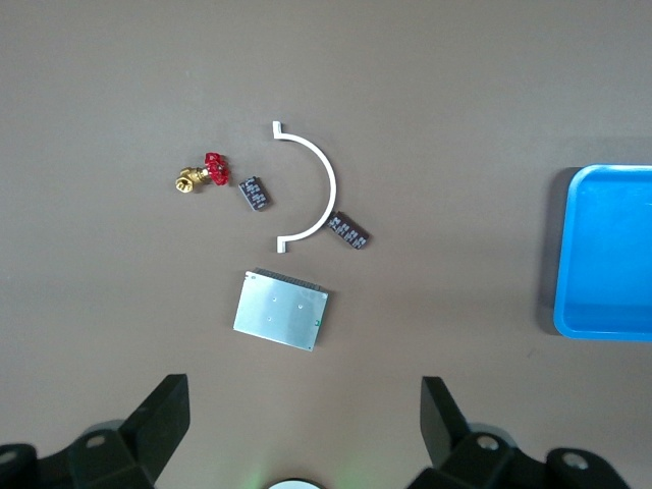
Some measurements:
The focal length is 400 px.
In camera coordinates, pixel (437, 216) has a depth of 614 millimetres.
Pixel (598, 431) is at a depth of 659 millimetres.
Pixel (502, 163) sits 596 millimetres from the camera.
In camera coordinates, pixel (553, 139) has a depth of 586 millimetres.
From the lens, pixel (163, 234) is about 641 millimetres away.
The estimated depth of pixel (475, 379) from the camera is 655 millimetres.
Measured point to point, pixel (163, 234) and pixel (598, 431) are 796 millimetres apart.
